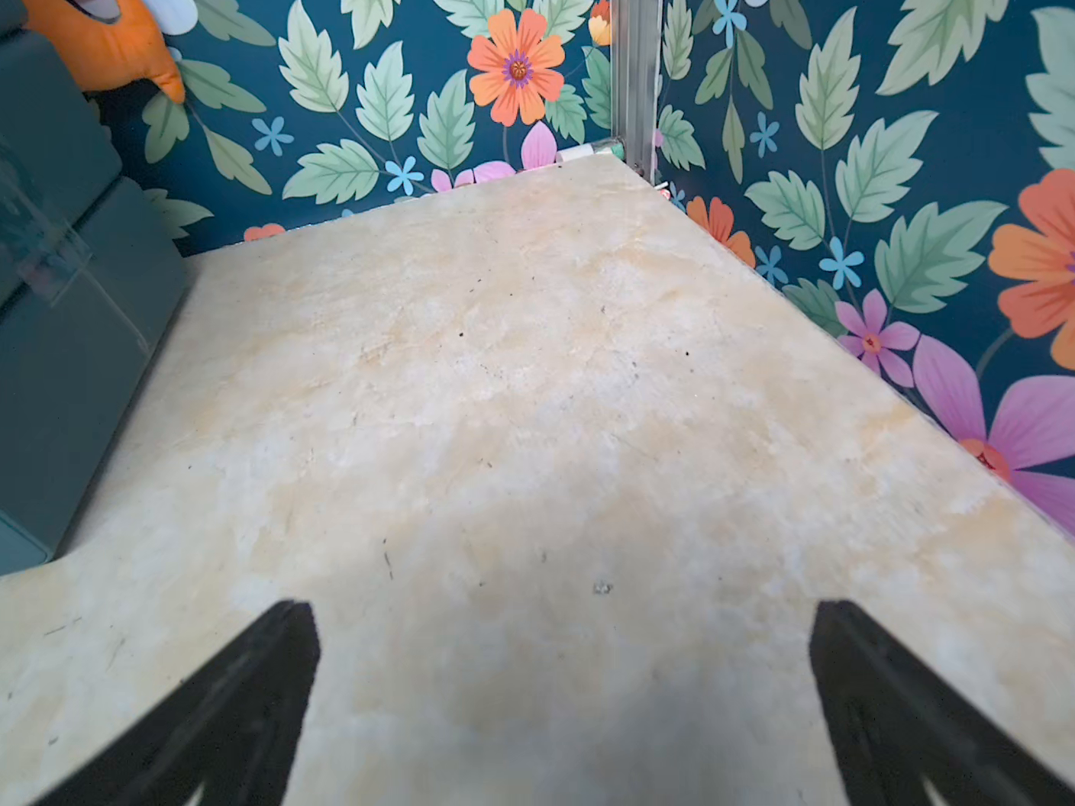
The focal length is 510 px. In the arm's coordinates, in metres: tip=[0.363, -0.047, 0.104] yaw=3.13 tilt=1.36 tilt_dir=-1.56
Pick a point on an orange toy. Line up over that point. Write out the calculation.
Orange toy: at (112, 53)
Spot straight below the gripper: (587, 781)
Gap right in the picture: about -0.280 m
Gap up in the picture: about 0.306 m
Picture right, in the arm's axes = (cos(yaw), sin(yaw)) = (cos(3.13), sin(3.13)) = (-1.000, 0.012)
Picture up, in the arm's axes = (-sin(yaw), cos(yaw)) = (-0.012, -1.000)
Move = gap right * picture right + gap up * picture up = -0.280 * (-1.000, 0.012) + 0.306 * (-0.012, -1.000) = (0.276, -0.309) m
New position = tip + move = (0.363, -0.047) + (0.276, -0.309) = (0.639, -0.356) m
Length of the move = sqrt(0.276^2 + (-0.309)^2) = 0.414 m
Lined up already (within 0.02 m)? 0.414 >= 0.02, so no
